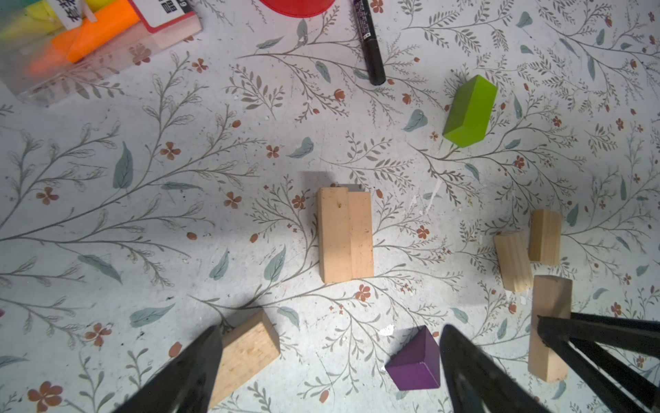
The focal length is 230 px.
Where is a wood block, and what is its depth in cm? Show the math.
Location: (509, 243)
Edge pixels: (499, 264), (529, 260)
Apparent size = √((529 − 499)² + (264 − 260)²) = 30 px
Real size ≈ 3.3 cm
Depth = focal length × real size ÷ apparent size = 230 × 3.3 ÷ 30 = 25.3 cm
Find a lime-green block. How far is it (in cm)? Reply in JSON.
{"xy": [466, 125], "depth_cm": 24.0}
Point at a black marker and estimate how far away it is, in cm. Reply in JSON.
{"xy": [363, 16], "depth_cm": 23.5}
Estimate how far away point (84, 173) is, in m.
0.179
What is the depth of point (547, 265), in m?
0.292
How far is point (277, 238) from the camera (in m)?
0.212
